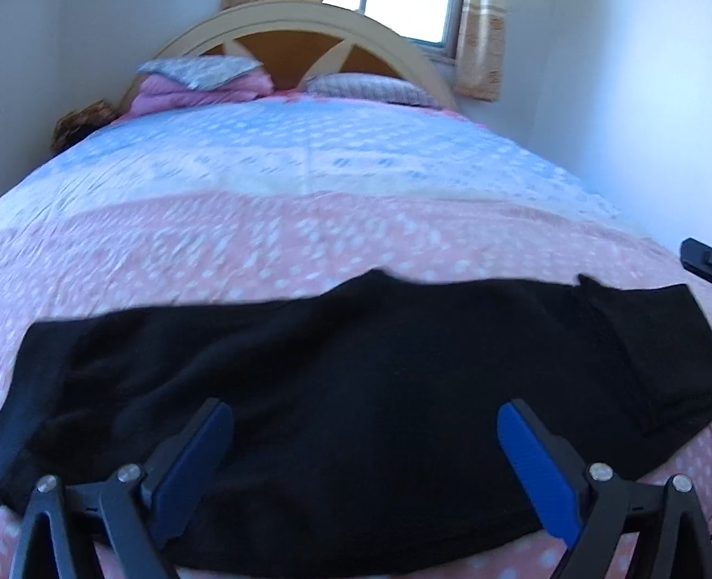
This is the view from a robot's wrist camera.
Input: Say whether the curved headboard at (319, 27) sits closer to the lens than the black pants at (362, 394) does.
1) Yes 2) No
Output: 2
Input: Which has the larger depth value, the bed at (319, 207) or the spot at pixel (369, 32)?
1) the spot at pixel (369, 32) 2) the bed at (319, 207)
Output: 1
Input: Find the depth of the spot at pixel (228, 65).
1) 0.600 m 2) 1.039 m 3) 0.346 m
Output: 2
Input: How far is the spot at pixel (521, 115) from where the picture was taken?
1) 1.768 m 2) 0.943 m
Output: 1
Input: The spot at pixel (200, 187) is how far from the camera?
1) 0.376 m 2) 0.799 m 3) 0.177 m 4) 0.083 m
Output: 1
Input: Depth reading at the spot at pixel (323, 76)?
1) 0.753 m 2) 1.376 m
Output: 2
